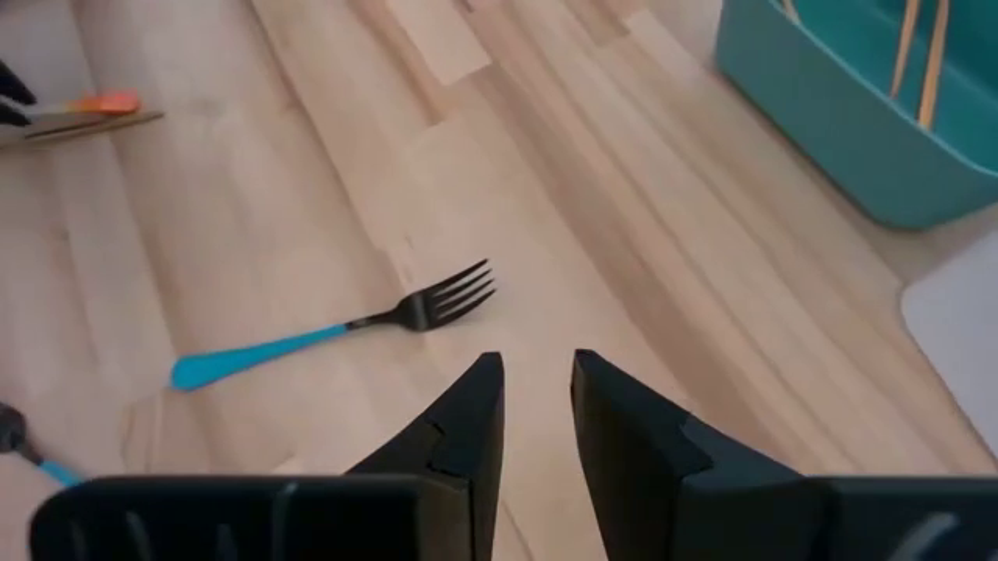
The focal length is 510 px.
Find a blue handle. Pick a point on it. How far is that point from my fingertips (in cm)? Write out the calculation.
Where the fingertips would meet: pixel (544, 368), depth ≈ 10.9 cm
Blue handle: pixel (198, 371), depth ≈ 29.9 cm
Forward = object depth − fingertip depth = 29.9 − 10.9 = 19.0 cm
Right of the fingertips ≈ -18.7 cm
Down from the fingertips ≈ 3.5 cm
Distance = √(forward² + right² + down²) = √(19.0² + (-18.7)² + 3.5²) = 26.9 cm
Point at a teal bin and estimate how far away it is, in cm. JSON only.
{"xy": [813, 69], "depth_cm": 26.6}
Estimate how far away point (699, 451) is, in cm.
6.4
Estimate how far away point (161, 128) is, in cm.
36.9
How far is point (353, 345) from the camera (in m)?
0.298
